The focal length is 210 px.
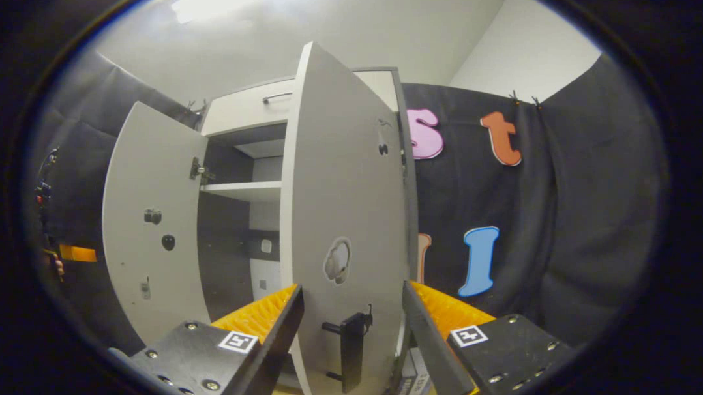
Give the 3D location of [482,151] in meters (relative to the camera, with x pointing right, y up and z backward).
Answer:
(0.485, 0.194, -0.647)

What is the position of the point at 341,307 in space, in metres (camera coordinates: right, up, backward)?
(-0.009, -0.120, -0.175)

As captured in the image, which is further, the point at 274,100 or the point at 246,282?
the point at 246,282

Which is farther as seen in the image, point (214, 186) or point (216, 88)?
point (216, 88)

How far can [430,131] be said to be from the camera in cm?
68.1

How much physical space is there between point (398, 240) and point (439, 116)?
639mm

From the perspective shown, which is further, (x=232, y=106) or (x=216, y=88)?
(x=216, y=88)

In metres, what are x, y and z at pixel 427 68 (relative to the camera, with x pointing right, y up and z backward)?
(0.682, 1.303, -1.436)

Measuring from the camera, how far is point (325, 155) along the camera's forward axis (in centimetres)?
18.5

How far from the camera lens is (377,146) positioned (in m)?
0.282

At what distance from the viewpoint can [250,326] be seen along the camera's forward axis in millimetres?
76

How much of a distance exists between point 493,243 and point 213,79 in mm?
2307

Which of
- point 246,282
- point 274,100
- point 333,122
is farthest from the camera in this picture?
point 246,282

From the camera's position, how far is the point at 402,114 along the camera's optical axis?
1.255ft

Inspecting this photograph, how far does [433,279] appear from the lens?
0.614m

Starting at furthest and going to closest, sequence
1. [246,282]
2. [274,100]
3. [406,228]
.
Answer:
[246,282] > [274,100] > [406,228]

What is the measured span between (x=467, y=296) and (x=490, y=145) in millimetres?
643

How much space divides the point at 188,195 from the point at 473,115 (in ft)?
3.335

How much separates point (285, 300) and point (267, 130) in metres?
0.459

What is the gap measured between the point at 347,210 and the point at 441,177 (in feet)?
1.814

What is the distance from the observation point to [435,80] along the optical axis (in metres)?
1.585

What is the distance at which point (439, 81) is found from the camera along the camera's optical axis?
1.590m

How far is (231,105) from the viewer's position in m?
0.447
